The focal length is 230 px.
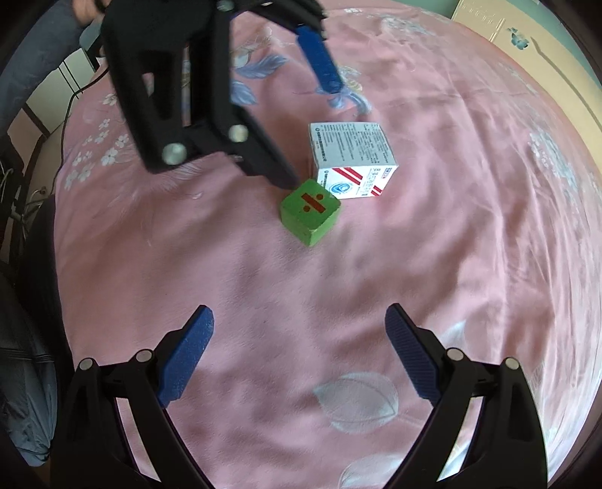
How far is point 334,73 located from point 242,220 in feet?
0.425

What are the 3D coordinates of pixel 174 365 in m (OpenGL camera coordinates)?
(-0.045, -0.044, -0.068)

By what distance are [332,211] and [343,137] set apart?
0.053 meters

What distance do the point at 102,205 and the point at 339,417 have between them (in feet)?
0.875

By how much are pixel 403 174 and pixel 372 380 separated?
0.164m

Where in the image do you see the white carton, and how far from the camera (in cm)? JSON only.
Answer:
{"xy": [353, 164], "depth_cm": 13.7}

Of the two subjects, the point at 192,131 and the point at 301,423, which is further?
the point at 301,423

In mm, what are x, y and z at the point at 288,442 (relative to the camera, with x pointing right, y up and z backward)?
(-7, -128, -111)

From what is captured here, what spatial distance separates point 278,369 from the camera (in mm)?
132

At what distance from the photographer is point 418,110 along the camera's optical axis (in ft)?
0.680

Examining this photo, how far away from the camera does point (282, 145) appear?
189 millimetres

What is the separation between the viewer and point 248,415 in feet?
0.391

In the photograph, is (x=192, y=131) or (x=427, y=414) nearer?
(x=192, y=131)

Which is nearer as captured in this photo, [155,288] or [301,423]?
[301,423]

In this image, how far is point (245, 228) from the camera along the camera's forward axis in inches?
6.38

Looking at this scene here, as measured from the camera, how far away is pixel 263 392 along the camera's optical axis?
0.126m

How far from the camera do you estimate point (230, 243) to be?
0.157 m

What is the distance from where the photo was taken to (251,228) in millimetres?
163
